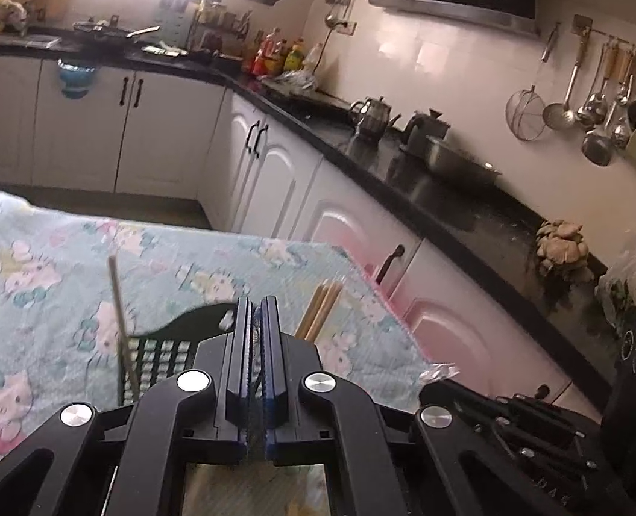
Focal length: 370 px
Is it the case that the surface at (489, 497) lies farther from the camera than the surface at (366, 138)? Answer in JSON.
Answer: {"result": false}
Which sits further from the lens, the surface at (542, 348) or the surface at (457, 127)? Answer in JSON.
Answer: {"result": "surface at (457, 127)"}
Check which of the surface at (266, 275) and the surface at (235, 174) is farther from the camera. Answer in JSON.
Answer: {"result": "surface at (235, 174)"}
